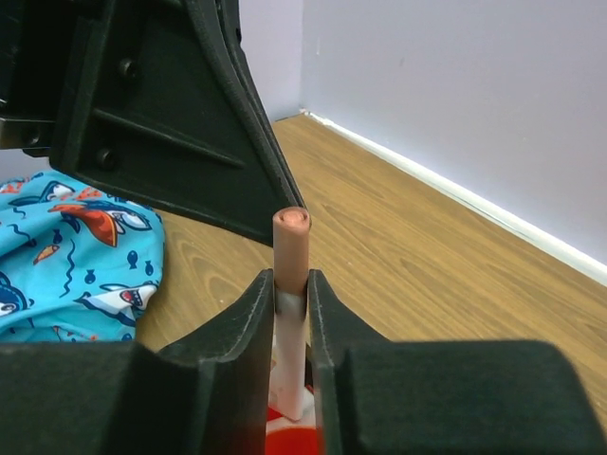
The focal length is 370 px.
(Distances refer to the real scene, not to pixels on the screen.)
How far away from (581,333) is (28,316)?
456 millimetres

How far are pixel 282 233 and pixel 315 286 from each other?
2.1 centimetres

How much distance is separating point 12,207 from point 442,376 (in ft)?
1.513

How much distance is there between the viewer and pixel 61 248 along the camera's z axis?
1.067 ft

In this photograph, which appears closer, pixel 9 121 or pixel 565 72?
pixel 9 121

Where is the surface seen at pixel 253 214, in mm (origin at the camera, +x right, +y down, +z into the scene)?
(-19, -5, 132)

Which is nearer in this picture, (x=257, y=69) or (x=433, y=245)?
(x=433, y=245)

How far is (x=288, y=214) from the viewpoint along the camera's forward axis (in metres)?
0.127

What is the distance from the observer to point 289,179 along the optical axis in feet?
0.442

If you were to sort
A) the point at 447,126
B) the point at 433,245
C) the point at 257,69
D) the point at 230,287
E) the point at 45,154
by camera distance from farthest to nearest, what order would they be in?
the point at 257,69, the point at 447,126, the point at 433,245, the point at 230,287, the point at 45,154

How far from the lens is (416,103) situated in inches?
20.46

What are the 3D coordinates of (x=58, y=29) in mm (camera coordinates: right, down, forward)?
(-70, -57, 105)

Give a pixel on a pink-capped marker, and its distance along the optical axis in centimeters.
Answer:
(291, 237), 12.9 centimeters

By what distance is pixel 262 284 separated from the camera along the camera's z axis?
12.6cm

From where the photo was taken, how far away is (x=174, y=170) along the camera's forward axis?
129 millimetres

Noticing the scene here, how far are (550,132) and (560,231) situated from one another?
11.7cm

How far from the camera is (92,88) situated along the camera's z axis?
0.362 ft

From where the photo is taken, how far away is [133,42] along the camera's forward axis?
114mm
